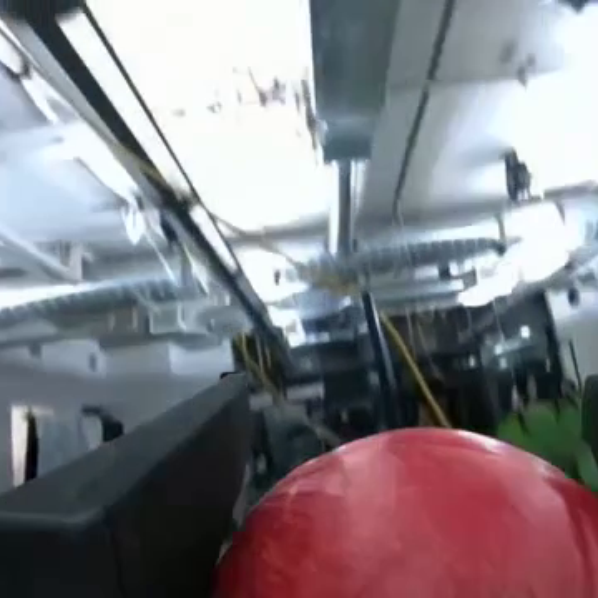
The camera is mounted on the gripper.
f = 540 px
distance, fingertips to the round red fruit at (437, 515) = 0.04m
